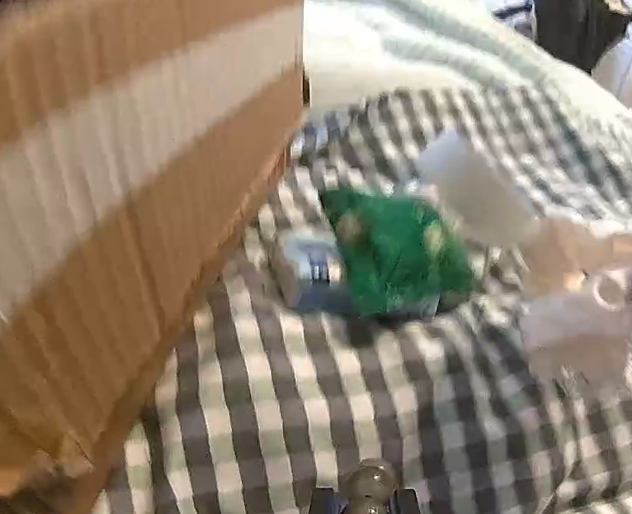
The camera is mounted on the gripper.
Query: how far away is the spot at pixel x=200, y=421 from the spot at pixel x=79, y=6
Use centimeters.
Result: 13.7
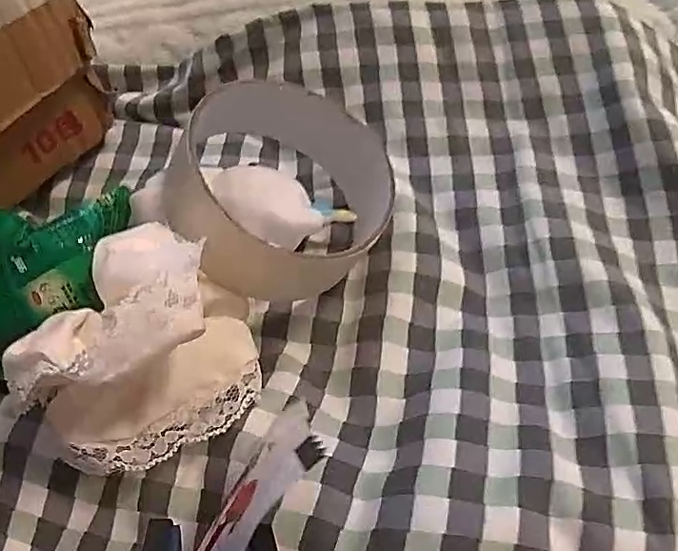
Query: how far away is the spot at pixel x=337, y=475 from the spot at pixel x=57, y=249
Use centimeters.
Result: 11.0
